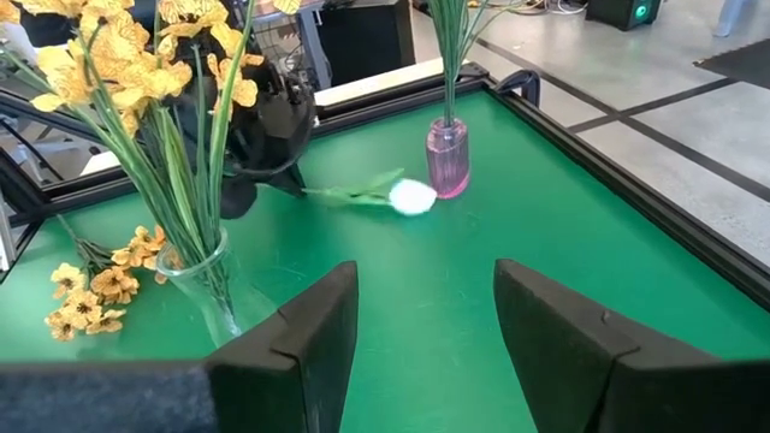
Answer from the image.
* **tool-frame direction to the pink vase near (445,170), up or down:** down
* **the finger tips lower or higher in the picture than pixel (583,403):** higher
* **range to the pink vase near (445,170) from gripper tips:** 343 mm
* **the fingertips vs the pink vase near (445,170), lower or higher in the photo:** lower
